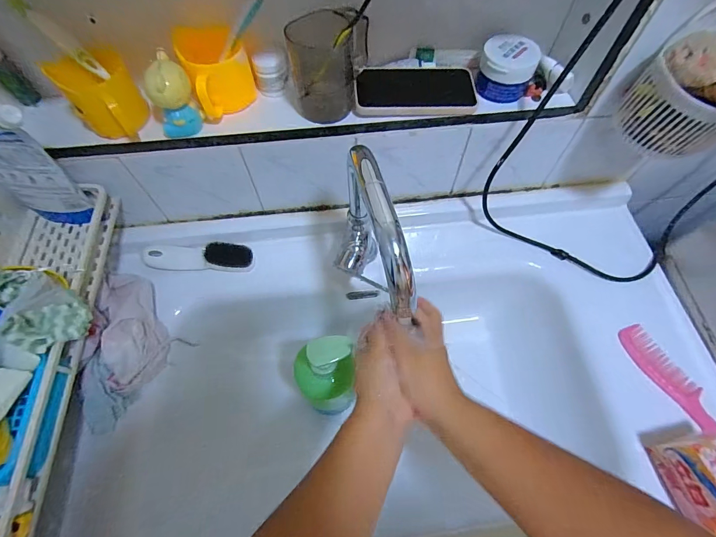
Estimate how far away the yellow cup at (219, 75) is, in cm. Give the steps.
Edge pixels: (177, 26), (221, 118)
True span ≈ 12.6 cm
Span in pixels = √((221 − 177)² + (118 − 26)²) = 102 px
Focal length ≈ 360 px
Depth = focal length × true span / span in pixels = 360 × 12.6 / 102 = 44.5 cm
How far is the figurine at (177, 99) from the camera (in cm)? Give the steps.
Edge pixels: (157, 49), (192, 136)
True span ≈ 10.7 cm
Span in pixels = √((192 − 157)² + (136 − 49)²) = 94 px
Depth = focal length × true span / span in pixels = 360 × 10.7 / 94 = 41.0 cm
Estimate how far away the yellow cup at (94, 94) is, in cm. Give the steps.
Edge pixels: (68, 57), (133, 139)
True span ≈ 12.2 cm
Span in pixels = √((133 − 68)² + (139 − 57)²) = 105 px
Depth = focal length × true span / span in pixels = 360 × 12.2 / 105 = 41.8 cm
